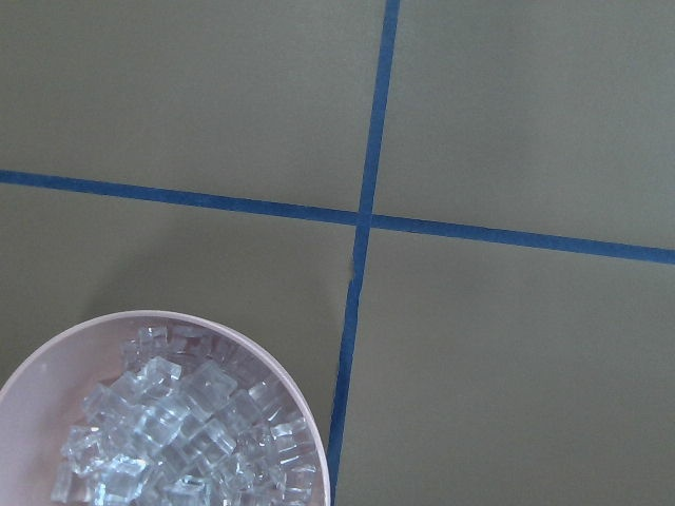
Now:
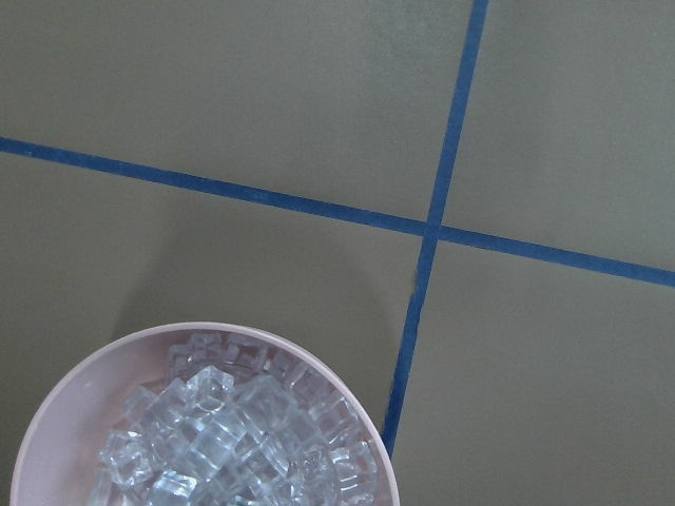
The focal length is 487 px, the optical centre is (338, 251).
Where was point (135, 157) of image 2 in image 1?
[87, 173]
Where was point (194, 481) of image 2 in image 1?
[144, 463]
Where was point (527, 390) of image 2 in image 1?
[465, 363]
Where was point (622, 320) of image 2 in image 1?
[549, 290]
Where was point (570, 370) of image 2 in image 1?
[503, 341]
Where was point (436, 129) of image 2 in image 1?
[360, 125]
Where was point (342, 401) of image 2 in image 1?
[280, 380]
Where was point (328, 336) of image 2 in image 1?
[275, 326]
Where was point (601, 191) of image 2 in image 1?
[517, 171]
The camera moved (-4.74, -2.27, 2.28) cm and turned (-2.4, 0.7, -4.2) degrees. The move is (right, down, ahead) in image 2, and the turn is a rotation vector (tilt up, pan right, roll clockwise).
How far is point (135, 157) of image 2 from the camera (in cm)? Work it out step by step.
Match in image 1: (87, 173)
Lens distortion: small
With the camera's turn undone = (87, 173) rotated by (2.4, -0.7, 4.2) degrees = (85, 133)
Disparity in x = 85 − 135 = -50 px
Pixels from centre = 85 − 338 = -253 px
Depth = (focal length × move right − pixels from centre × move ahead) ÷ disparity = (487 × (-4.74) − (-253) × 2.28) ÷ (-50) = (-2308.38 − (-576.84)) ÷ (-50) = -1731.54 ÷ (-50) = 34.6 cm
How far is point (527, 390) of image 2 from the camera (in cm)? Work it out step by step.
Match in image 1: (465, 363)
Lens distortion: small
With the camera's turn undone = (465, 363) rotated by (2.4, -0.7, 4.2) degrees = (450, 350)
Disparity in x = 450 − 527 = -77 px
Pixels from centre = 450 − 338 = 112 px
Depth = (focal length × move right − pixels from centre × move ahead) ÷ disparity = (487 × (-4.74) − 112 × 2.28) ÷ (-77) = (-2308.38 − 255.36) ÷ (-77) = -2563.74 ÷ (-77) = 33.3 cm
